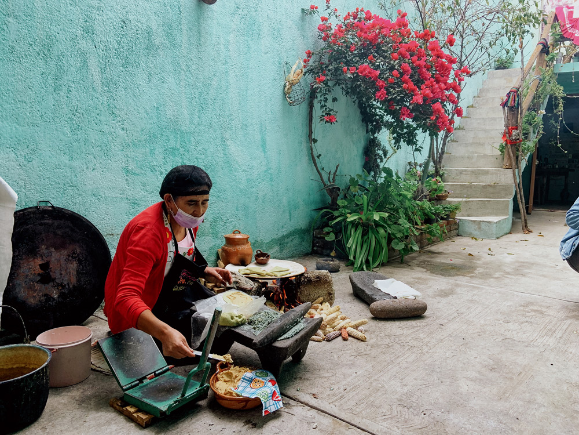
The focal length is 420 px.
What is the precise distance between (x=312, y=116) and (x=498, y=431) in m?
4.54

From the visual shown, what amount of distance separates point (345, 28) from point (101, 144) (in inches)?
146

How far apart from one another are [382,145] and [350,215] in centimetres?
234

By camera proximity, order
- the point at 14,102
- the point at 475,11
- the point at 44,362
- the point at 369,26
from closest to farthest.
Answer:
1. the point at 44,362
2. the point at 14,102
3. the point at 369,26
4. the point at 475,11

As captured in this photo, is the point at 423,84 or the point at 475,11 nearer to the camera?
the point at 423,84

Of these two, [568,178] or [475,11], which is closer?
[475,11]

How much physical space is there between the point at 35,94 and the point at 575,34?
10.2m

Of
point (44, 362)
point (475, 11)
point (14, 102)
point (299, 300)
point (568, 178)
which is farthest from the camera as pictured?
point (568, 178)

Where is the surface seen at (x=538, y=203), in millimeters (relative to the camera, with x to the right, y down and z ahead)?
(7710, -421, 12906)

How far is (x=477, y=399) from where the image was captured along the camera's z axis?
2516mm

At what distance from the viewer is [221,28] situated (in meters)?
4.55

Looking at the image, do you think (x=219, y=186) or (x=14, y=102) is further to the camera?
(x=219, y=186)

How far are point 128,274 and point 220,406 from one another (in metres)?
0.92

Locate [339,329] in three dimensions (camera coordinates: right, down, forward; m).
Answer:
(0.42, 0.94, 3.51)

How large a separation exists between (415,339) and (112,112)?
3204mm

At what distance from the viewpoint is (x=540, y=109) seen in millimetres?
8992

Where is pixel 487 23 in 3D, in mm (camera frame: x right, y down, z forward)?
(4987, -4884, 10523)

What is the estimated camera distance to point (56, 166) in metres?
3.34

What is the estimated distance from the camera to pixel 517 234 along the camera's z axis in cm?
803

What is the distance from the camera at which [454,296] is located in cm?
446

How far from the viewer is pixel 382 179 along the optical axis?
754 cm

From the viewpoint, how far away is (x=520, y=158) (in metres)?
8.38

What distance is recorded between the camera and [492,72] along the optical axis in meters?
11.2
